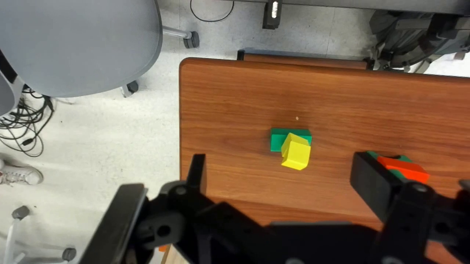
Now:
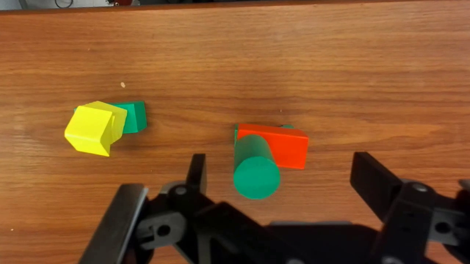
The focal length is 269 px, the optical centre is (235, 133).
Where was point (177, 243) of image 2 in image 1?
on the gripper
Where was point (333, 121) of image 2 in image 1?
[434, 156]
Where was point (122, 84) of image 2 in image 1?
[297, 118]
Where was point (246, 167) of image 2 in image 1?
hidden
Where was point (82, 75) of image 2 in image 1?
[271, 109]
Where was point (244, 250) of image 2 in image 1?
on the gripper
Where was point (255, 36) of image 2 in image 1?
[397, 98]
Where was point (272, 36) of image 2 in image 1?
[408, 99]
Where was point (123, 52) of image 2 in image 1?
[303, 98]
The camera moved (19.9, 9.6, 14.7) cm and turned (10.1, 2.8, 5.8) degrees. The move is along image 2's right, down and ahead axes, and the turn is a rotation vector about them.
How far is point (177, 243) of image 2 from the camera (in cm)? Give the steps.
Match in image 1: it moves with the camera, so can't triangulate
Estimated depth: about 11.5 cm
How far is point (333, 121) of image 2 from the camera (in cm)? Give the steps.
Match in image 1: (434, 156)
Lens distortion: small
Without the rotation = (434, 156) rotated by (-10.1, -2.8, -5.8) degrees = (422, 184)
Disparity in x = 422 - 333 = 89 px
Pixels from centre = 422 - 235 = 187 px
Depth = (focal length * move right - pixels from centre * move ahead) / disparity = (269 * 19.9 - 187 * 14.7) / 89 = (5353.1 - 2748.9) / 89 = 2604.2 / 89 = 29.3 cm
